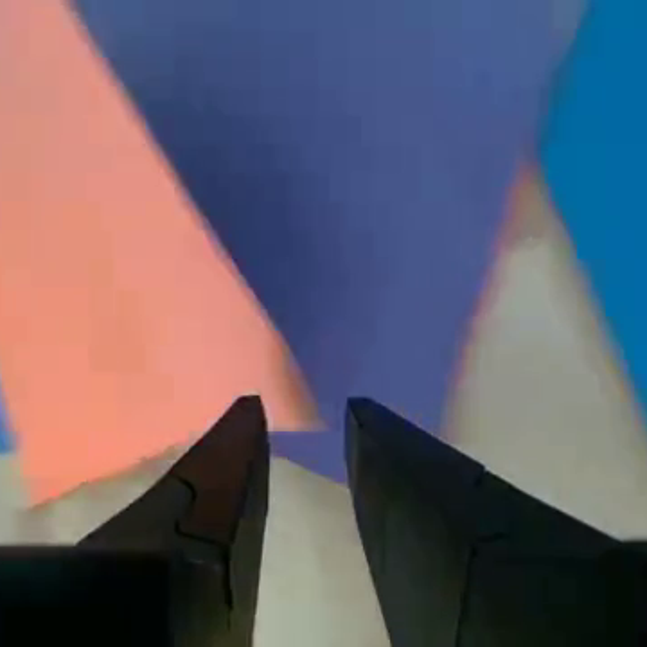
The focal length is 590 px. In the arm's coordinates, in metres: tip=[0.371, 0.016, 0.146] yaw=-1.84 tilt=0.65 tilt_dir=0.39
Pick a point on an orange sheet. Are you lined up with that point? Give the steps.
Orange sheet: pixel (135, 340)
Where the gripper would land if lowered straight down: (437, 416)
Offset right in the picture ~ -0.153 m
Offset up in the picture ~ 0.039 m
Picture right, in the arm's axes = (cos(yaw), sin(yaw)) = (cos(-1.84), sin(-1.84)) = (-0.266, -0.964)
Picture up, in the arm's axes = (-sin(yaw), cos(yaw)) = (0.964, -0.266)
Move = offset right * picture right + offset up * picture up = -0.153 * (-0.266, -0.964) + 0.039 * (0.964, -0.266) = (0.078, 0.137) m
Target = tip + move = (0.371, 0.016) + (0.078, 0.137) = (0.449, 0.153) m
Length of the move = sqrt(0.078**2 + 0.137**2) = 0.158 m
Lined up (within 0.02 m)? 0.158 >= 0.02, so no
